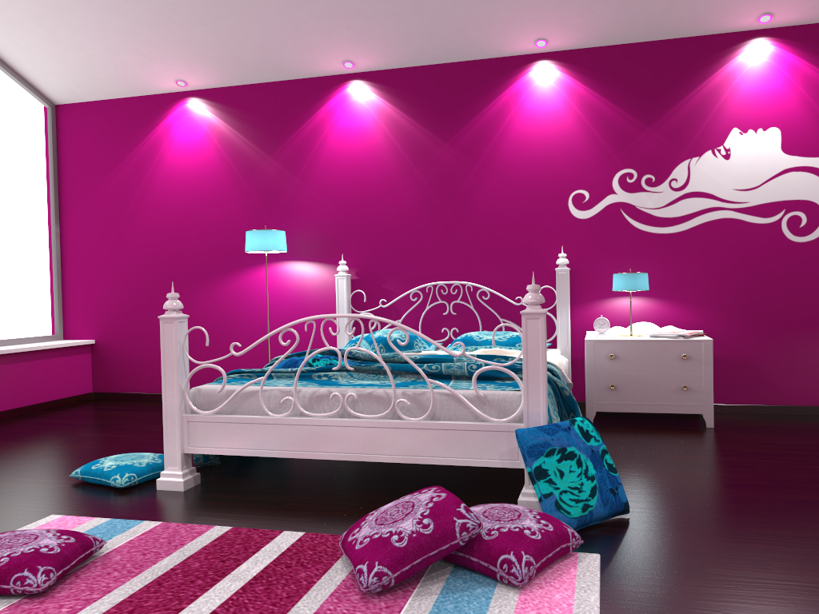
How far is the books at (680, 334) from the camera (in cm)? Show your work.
Opposite edges: (650, 334), (704, 333)
Physical span ≈ 34.1 cm
Span in the image = √((704 - 650)² + (334 - 333)²) = 54 px
Focal length ≈ 710 px
Distance = focal length · physical span / span in the image = 710 · 34.1 / 54 = 448.4 cm
